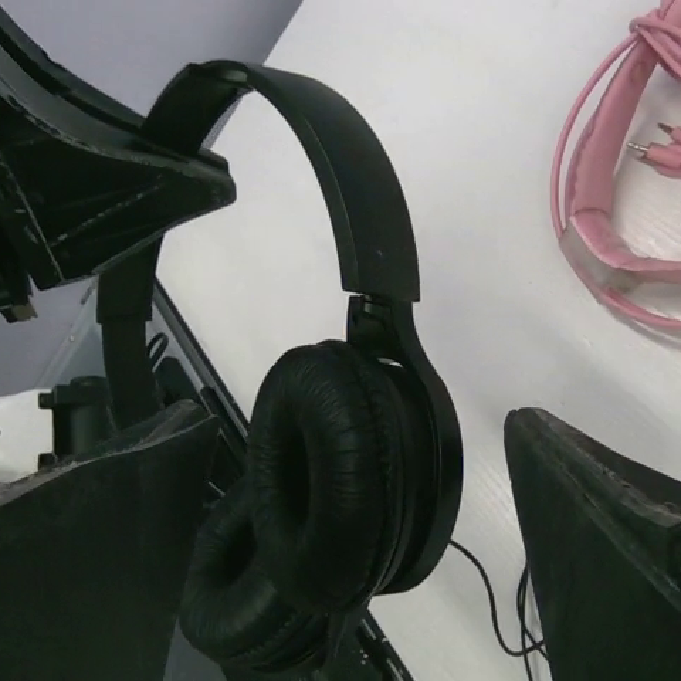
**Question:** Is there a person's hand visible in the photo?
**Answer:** No, there is no human hand visible in the photo.

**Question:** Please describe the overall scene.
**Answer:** A pair of black over-ear headphones with wrinkled, padded ear cushions occupies the centre of the view, surrounded by the dark fingers of a gripper. Behind them is a white surface, with a pink band and a pink cable at the upper right. Further dark objects and a thin black cable are visible towards the lower part of the photo.

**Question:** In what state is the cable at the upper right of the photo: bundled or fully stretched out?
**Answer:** Looped and bundled.

